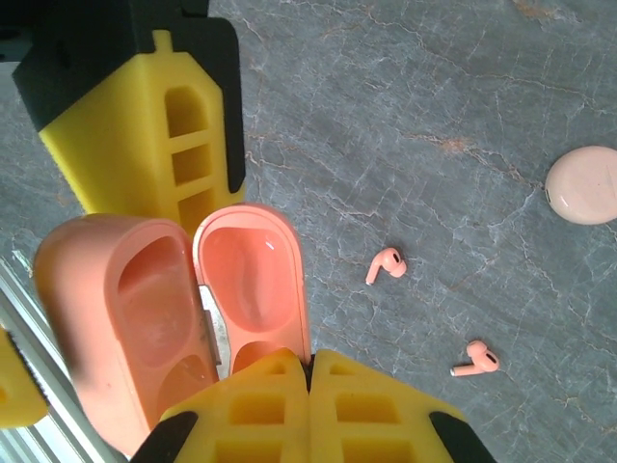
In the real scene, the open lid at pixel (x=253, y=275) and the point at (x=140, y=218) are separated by 2.6 cm, point to point.
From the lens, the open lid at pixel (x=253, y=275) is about 8.2 cm away.
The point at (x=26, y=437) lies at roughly 34.4 cm from the camera.
